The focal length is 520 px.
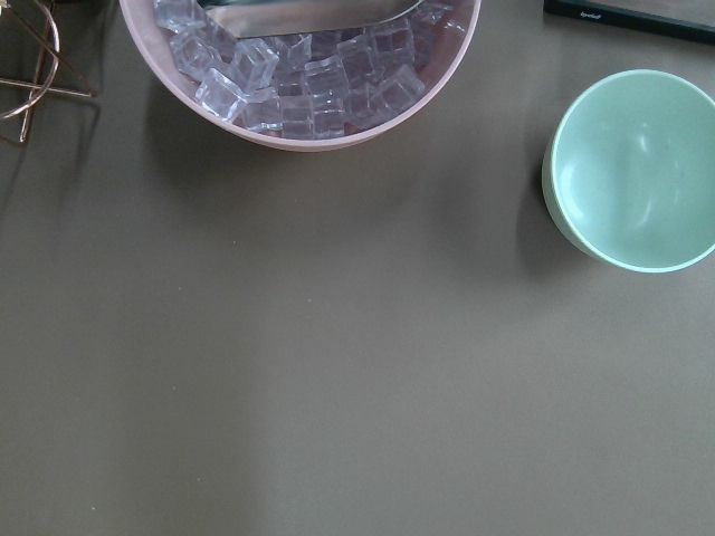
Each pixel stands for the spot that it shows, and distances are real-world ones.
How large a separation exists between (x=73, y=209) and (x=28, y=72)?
0.10m

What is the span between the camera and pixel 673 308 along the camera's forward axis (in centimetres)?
39.1

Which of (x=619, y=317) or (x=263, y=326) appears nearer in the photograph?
(x=263, y=326)

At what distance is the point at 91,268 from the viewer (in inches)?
13.93

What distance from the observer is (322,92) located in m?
0.32

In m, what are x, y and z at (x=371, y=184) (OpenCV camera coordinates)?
(0.009, -0.059, 0.375)

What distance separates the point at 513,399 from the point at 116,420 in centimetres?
27.8

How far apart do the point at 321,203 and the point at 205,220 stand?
82mm

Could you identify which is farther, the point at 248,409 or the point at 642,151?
the point at 642,151

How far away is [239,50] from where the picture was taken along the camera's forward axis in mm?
314

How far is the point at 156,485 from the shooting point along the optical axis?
35.1 cm

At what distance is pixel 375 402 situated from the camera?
367mm

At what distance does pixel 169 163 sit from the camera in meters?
0.36

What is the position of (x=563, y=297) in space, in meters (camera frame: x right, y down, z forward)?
(0.152, 0.023, 0.384)

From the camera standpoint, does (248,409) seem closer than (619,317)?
Yes

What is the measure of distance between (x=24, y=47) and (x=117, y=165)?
105 millimetres

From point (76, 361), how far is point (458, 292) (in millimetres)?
269

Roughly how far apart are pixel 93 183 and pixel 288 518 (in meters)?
0.27

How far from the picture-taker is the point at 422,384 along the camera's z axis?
0.37 meters

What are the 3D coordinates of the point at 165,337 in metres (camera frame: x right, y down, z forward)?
(-0.133, 0.049, 0.356)

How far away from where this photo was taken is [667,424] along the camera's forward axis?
1.266 feet
